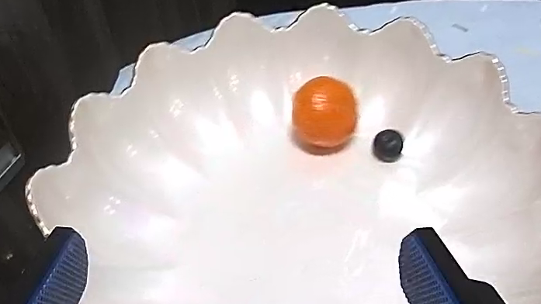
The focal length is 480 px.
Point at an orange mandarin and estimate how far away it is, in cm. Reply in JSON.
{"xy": [324, 113], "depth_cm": 29.6}
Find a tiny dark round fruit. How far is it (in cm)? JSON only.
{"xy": [388, 144], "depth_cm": 29.3}
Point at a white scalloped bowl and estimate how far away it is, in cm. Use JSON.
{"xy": [216, 278], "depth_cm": 25.1}
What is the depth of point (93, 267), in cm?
22.9
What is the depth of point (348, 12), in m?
0.44
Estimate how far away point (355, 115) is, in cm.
30.1
